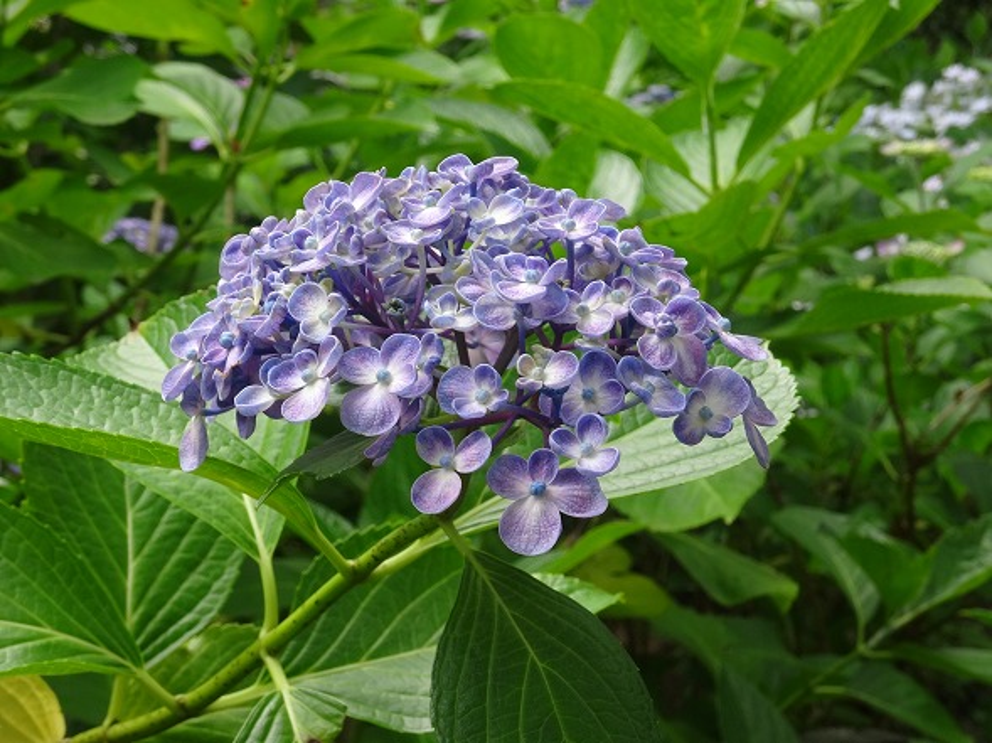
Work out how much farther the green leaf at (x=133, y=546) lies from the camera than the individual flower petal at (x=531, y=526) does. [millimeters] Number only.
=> 157
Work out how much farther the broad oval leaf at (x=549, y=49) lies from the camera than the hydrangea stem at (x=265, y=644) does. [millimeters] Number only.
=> 215
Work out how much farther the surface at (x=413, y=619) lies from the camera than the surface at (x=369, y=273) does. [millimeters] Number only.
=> 106
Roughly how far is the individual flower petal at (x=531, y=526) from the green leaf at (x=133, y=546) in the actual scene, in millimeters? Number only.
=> 203
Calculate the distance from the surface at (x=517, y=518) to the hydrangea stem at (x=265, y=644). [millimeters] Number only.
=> 113
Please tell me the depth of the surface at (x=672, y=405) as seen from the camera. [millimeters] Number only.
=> 412
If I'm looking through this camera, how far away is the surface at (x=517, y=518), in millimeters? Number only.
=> 410
